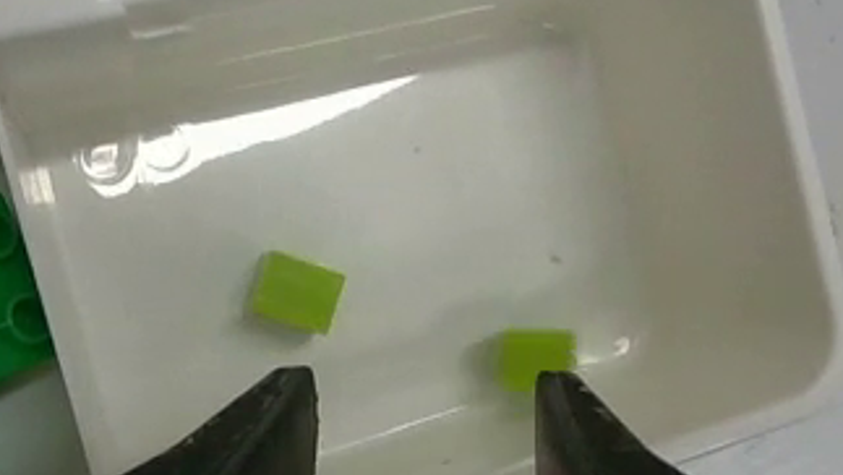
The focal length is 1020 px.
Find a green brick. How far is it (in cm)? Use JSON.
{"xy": [296, 293], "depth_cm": 20.1}
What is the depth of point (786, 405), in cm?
18.5
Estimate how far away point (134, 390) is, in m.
0.204
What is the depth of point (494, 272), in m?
0.229
